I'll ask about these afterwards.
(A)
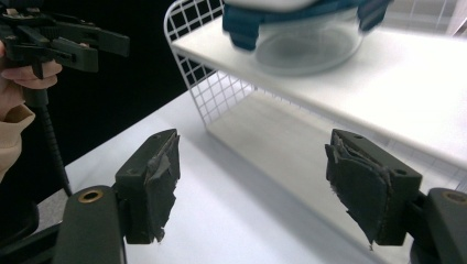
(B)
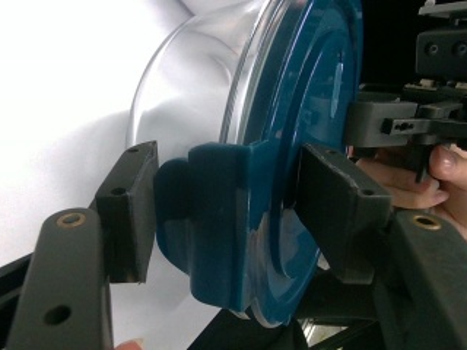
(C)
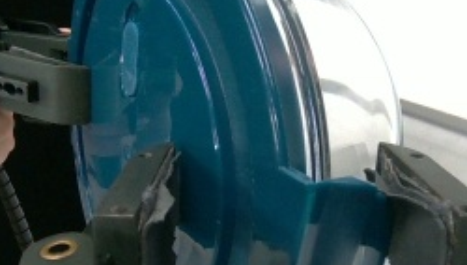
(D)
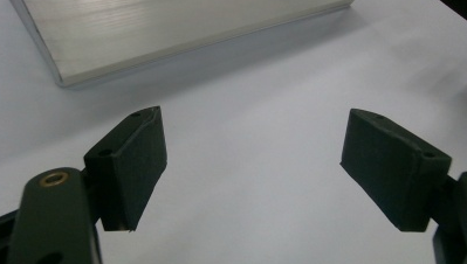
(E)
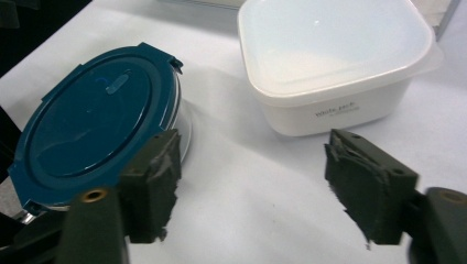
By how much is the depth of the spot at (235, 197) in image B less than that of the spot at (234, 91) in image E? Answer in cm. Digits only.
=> 15.9
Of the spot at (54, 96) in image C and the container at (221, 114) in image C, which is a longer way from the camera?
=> spot at (54, 96) in image C
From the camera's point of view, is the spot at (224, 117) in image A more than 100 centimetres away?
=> No.
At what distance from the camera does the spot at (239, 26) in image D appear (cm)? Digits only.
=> 27.7
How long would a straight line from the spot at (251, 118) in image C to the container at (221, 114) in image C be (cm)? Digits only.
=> 0.8
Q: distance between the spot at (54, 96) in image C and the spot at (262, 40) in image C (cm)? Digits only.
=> 10.8
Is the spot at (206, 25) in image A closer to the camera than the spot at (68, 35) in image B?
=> No.
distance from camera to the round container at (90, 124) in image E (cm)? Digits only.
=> 18.1
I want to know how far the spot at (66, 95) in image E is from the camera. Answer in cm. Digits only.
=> 21.3
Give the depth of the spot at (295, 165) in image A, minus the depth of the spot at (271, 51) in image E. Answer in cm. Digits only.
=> 22.1
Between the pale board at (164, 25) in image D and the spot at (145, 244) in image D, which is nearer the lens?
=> spot at (145, 244) in image D
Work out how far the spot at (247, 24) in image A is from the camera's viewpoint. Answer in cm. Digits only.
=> 20.5
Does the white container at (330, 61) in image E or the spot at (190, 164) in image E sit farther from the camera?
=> spot at (190, 164) in image E
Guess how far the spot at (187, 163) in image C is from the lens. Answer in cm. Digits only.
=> 9.4
